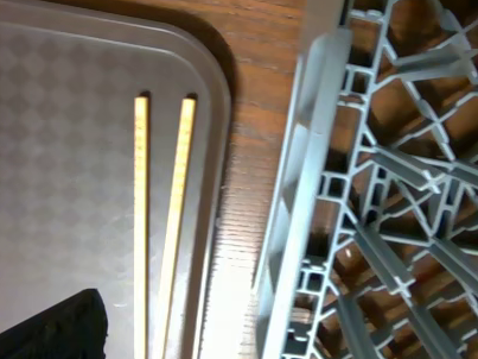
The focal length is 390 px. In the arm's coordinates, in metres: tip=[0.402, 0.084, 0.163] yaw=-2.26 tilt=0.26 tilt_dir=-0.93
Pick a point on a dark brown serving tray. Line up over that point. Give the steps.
Dark brown serving tray: pixel (31, 69)
Going straight down, the gripper lands at: (272, 210)
Gap right in the image ≈ -0.148 m
Gap up in the image ≈ 0.076 m
Image right, in the arm's axes = (cos(yaw), sin(yaw)) = (cos(-2.26), sin(-2.26)) = (-0.636, -0.772)
Image up, in the arm's axes = (-sin(yaw), cos(yaw)) = (0.772, -0.636)
Move = gap right × image right + gap up × image up = -0.148 × (-0.636, -0.772) + 0.076 × (0.772, -0.636) = (0.153, 0.066) m
Goal = tip + move = (0.402, 0.084) + (0.153, 0.066) = (0.555, 0.150) m
Distance to move = √(0.153² + 0.066²) = 0.167 m
Already lined up (within 0.02 m)? 0.167 ≥ 0.02, so no
